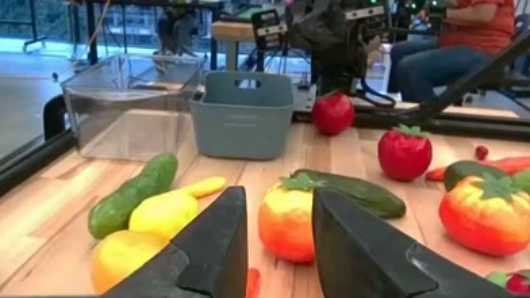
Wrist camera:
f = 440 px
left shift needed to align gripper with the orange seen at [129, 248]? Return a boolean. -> true
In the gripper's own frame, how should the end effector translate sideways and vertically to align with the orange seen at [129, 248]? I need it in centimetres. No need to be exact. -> left: 9 cm, then down: 13 cm
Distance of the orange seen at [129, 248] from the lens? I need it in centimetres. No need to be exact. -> about 31 cm
